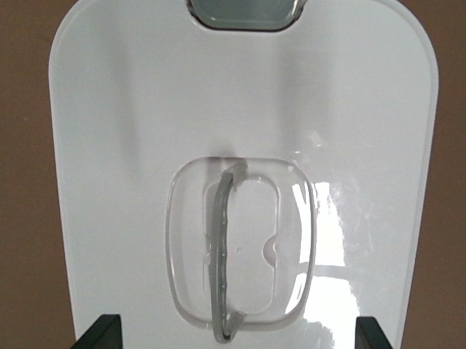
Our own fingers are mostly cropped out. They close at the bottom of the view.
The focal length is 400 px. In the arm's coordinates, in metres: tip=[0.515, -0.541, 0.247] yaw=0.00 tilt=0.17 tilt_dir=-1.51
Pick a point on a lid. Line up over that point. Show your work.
Lid: pixel (243, 168)
Spot straight below the gripper: (245, 243)
Gap right in the image ≈ 0.000 m
Gap up in the image ≈ 0.051 m
Image right, in the arm's axes = (cos(yaw), sin(yaw)) = (cos(0.00), sin(0.00)) = (1.000, 0.000)
Image up, in the arm's axes = (-sin(yaw), cos(yaw)) = (0.000, 1.000)
Move = gap right × image right + gap up × image up = 0.000 × (1.000, 0.000) + 0.051 × (0.000, 1.000) = (0.000, 0.051) m
Target = tip + move = (0.515, -0.541) + (0.000, 0.051) = (0.515, -0.490) m
Length of the move = √(0.000² + 0.051²) = 0.051 m
Lined up to begin with (within 0.02 m)? 0.051 ≥ 0.02, so no
